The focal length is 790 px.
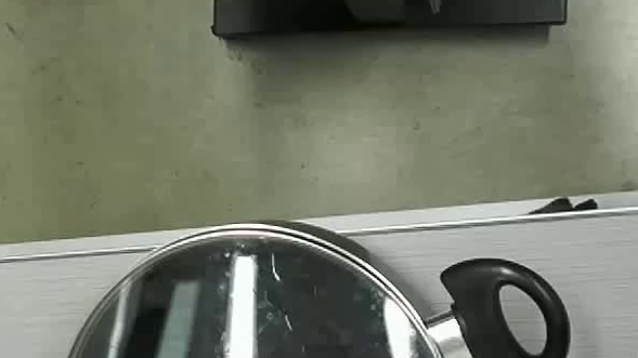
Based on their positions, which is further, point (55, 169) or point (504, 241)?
point (55, 169)

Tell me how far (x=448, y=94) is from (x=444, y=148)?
101mm

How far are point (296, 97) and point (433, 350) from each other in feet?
3.700

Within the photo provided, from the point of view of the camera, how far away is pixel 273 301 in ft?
1.648

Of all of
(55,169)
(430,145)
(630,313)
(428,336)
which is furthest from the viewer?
(55,169)

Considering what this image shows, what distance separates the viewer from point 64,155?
1661 mm

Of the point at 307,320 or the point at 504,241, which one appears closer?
the point at 307,320

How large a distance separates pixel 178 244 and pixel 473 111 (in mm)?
1080

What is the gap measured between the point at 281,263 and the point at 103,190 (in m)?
1.231

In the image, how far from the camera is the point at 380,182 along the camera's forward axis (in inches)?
60.79

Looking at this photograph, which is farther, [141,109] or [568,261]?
[141,109]

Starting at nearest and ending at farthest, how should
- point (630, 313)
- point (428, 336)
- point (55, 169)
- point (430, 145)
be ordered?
point (428, 336)
point (630, 313)
point (430, 145)
point (55, 169)

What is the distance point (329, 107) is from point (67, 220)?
0.612 metres

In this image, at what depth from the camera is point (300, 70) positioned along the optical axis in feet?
5.107

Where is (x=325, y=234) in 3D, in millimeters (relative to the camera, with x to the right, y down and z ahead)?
(4, 36, 510)

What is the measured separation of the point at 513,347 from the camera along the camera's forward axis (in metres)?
0.449

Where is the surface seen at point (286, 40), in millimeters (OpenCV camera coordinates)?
(-65, -268, 1558)

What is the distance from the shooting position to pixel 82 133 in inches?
65.04

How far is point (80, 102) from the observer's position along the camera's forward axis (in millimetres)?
1647

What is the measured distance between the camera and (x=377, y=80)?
60.25 inches

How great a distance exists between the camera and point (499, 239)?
0.554 meters

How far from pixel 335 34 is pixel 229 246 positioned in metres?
1.087

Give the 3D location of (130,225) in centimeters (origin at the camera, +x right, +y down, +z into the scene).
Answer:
(-39.7, 9.8, 164.7)
